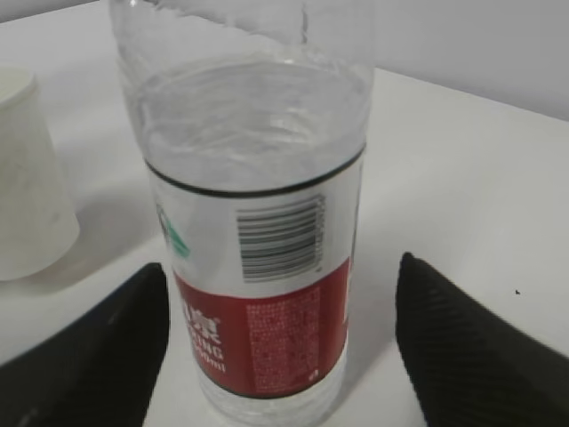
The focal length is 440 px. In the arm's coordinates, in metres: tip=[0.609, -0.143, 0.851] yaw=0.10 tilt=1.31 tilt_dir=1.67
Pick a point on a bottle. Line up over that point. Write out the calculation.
Bottle: at (259, 223)
Where the gripper would land: (282, 288)
Error right in the picture ≈ -0.006 m
Error up in the picture ≈ -0.002 m
Picture right, in the arm's axes = (cos(yaw), sin(yaw)) = (cos(0.10), sin(0.10)) = (0.995, 0.100)
Picture up, in the arm's axes = (-sin(yaw), cos(yaw)) = (-0.100, 0.995)
Move = error right · picture right + error up · picture up = -0.006 · (0.995, 0.100) + (-0.002) · (-0.100, 0.995) = (-0.006, -0.003) m
Goal = tip + move = (0.609, -0.143) + (-0.006, -0.003) = (0.603, -0.146) m
Distance to move = √((-0.006)² + (-0.003)²) = 0.007 m
Lined up before the move (within 0.02 m)? 0.007 < 0.02, so yes
